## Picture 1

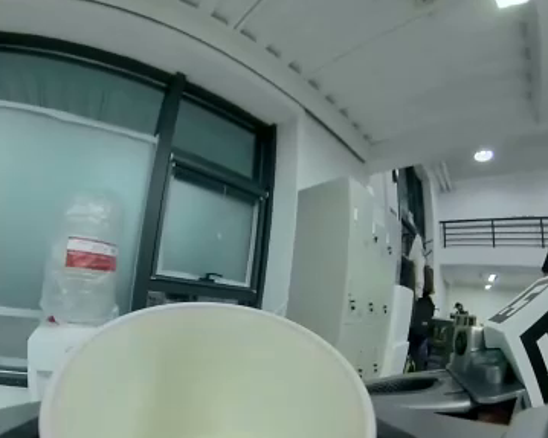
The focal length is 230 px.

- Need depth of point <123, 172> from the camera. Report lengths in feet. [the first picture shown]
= 4.1
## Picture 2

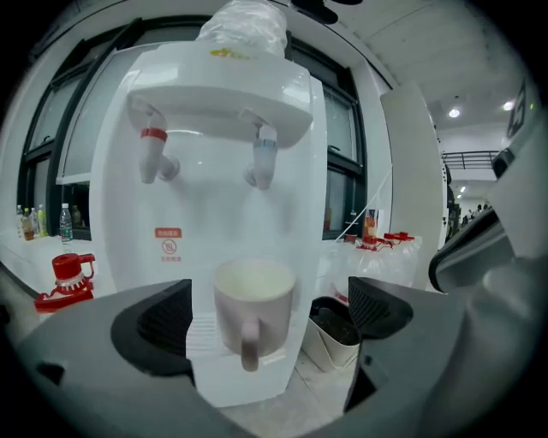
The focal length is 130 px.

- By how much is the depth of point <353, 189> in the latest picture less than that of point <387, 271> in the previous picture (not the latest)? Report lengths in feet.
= 1.9
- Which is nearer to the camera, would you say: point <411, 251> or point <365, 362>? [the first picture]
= point <365, 362>
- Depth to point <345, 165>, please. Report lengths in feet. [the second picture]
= 3.3
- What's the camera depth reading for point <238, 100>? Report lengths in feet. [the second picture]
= 0.4
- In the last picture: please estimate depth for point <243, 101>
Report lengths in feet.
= 0.4
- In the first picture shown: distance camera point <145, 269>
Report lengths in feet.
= 3.8
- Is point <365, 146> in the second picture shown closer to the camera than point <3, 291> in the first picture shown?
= Nope.
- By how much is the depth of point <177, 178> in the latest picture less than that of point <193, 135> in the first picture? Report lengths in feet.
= 5.3
